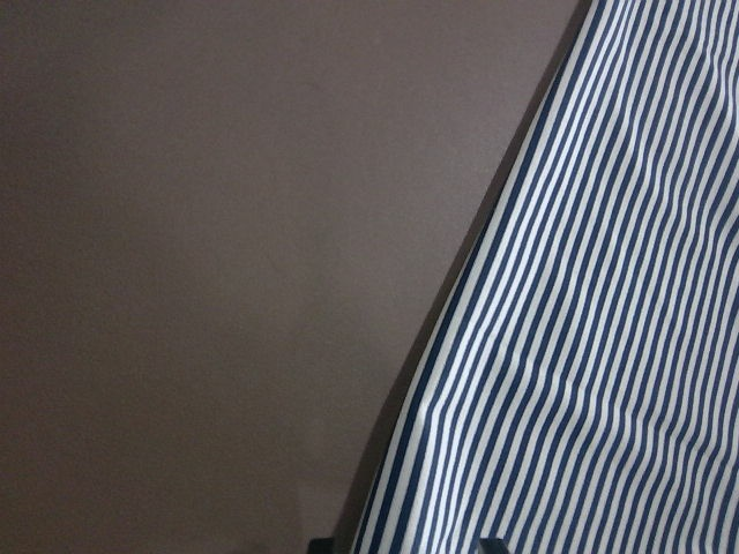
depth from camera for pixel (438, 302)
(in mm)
Pixel (438, 302) sits about 192 mm away.
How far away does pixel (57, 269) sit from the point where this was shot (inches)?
It's 6.0 in away.
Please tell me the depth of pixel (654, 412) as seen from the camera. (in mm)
Maybe 213 mm.
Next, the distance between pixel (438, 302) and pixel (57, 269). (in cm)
About 12.1 cm apart.
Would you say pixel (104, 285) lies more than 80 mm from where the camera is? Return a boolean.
True
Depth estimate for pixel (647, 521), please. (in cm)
Close to 20.4 cm.
